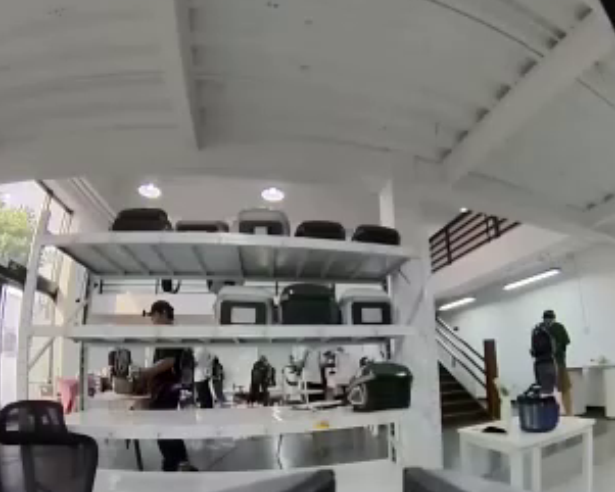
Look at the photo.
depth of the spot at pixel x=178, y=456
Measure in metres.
~2.41m

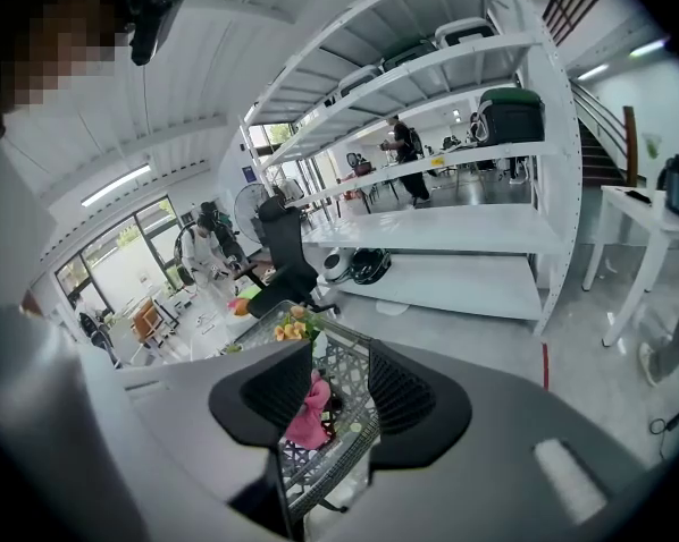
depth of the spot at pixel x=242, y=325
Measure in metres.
~1.47m

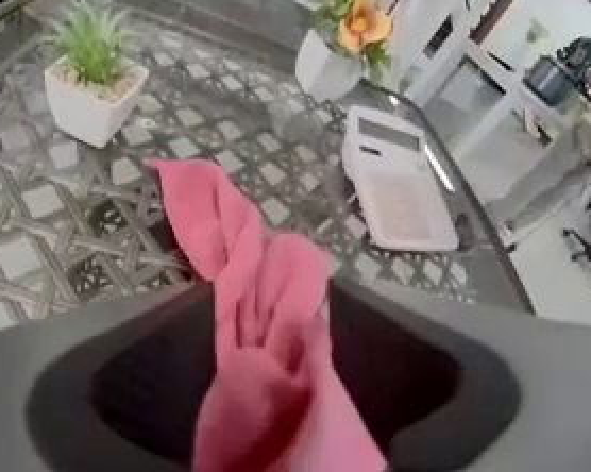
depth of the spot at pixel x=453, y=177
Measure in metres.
~0.46m

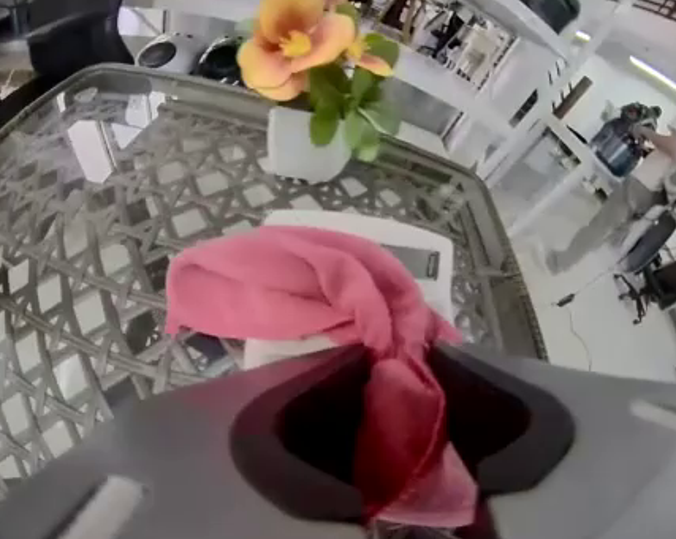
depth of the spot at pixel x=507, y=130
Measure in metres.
~0.75m

